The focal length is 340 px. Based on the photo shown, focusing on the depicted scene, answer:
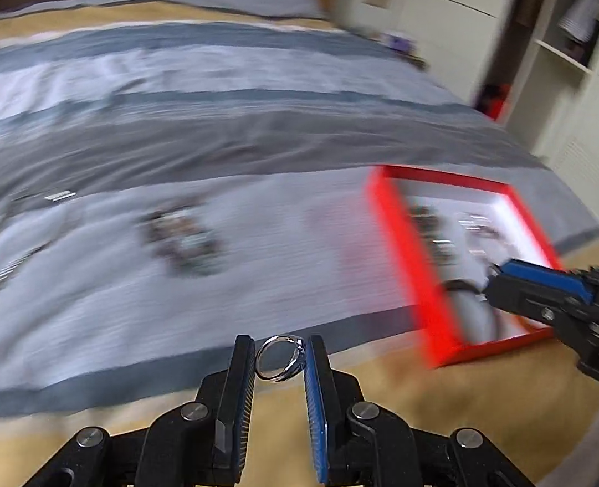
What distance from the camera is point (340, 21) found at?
170.2 centimetres

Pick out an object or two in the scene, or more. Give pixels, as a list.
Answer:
- raised setting (281, 357)

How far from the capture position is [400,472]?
0.185 feet

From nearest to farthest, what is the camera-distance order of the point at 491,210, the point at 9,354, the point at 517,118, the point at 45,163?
the point at 9,354, the point at 45,163, the point at 491,210, the point at 517,118

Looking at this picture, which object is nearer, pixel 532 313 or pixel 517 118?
pixel 532 313

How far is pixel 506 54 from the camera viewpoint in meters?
1.300

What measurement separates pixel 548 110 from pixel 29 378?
7.139 feet

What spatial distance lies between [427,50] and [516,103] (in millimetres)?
599

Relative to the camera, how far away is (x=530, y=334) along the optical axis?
0.244 meters

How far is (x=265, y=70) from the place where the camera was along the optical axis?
0.630 meters

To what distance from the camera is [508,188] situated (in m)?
0.389

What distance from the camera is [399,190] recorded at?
372mm

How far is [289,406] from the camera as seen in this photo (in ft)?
0.631

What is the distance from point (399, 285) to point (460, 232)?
0.420 ft

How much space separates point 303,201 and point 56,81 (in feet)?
1.809

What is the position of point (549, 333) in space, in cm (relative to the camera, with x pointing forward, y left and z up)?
(26.5, -25.2, -8.6)

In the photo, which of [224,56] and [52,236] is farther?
[224,56]

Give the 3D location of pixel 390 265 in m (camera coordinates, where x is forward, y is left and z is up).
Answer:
(0.301, -0.082, -0.019)
